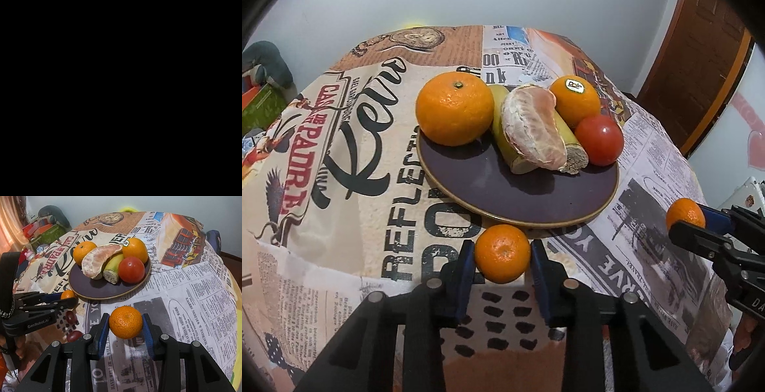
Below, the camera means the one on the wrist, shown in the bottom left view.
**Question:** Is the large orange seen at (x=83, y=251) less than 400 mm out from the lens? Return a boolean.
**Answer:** True

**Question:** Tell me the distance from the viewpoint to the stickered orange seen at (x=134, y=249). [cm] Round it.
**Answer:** 19 cm

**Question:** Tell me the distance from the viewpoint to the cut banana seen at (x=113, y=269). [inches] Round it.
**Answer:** 8 in

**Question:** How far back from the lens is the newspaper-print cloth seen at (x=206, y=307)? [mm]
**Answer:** 153 mm

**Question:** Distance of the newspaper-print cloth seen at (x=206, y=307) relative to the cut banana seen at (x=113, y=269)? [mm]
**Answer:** 193 mm

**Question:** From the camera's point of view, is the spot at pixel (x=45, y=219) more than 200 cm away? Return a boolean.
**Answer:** False

